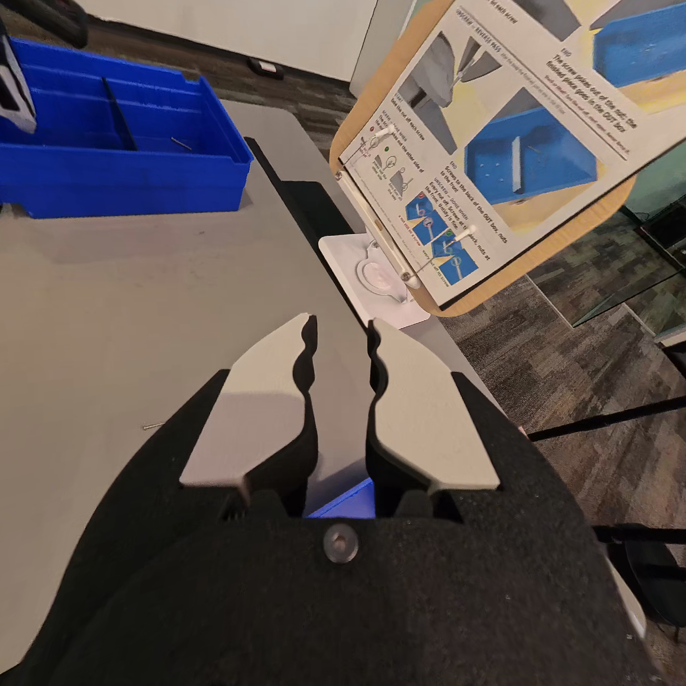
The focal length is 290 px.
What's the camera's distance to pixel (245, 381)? 8.8 cm.
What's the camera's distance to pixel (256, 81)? 232.6 cm.
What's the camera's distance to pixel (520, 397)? 165.9 cm.
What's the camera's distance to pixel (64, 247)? 36.4 cm.
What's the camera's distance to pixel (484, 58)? 31.4 cm.
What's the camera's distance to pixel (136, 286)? 37.4 cm.
